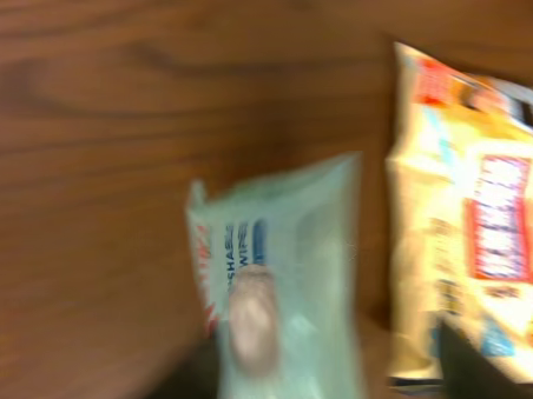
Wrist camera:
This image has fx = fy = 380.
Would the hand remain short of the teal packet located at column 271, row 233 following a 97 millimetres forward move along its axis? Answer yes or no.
Yes.
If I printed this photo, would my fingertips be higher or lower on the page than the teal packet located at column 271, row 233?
Lower.
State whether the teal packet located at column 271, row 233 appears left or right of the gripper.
Left.
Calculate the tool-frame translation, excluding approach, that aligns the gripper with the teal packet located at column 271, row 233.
31 millimetres left, then 43 millimetres down.
